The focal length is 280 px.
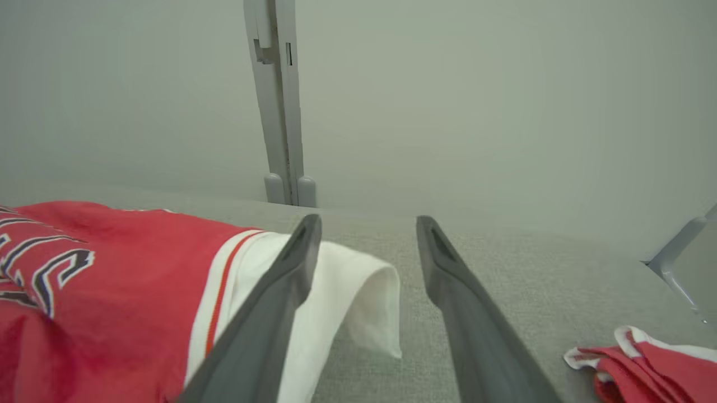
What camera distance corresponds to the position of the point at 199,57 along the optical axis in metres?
0.479

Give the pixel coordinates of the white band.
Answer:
(364, 296)

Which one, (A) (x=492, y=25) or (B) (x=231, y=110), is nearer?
(A) (x=492, y=25)

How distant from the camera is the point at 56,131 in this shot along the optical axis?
57.9cm

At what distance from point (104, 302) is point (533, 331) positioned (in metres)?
0.290

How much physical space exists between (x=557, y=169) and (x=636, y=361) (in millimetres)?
487

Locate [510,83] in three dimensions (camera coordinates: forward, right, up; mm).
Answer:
(472, 267, 204)

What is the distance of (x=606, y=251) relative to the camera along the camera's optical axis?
31.8cm

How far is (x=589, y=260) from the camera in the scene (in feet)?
0.973

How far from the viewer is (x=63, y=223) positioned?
0.619ft

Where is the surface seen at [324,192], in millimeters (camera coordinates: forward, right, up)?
(633, -73, 18)

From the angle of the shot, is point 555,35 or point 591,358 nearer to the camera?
point 591,358

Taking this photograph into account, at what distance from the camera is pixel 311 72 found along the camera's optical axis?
48.8 centimetres

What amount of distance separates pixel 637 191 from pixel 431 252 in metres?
0.763

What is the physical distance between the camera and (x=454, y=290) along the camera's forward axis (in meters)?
0.076

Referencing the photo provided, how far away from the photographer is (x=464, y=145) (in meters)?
0.540

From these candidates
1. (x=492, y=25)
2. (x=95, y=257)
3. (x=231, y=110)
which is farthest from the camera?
(x=231, y=110)

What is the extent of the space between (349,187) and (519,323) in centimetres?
44.4
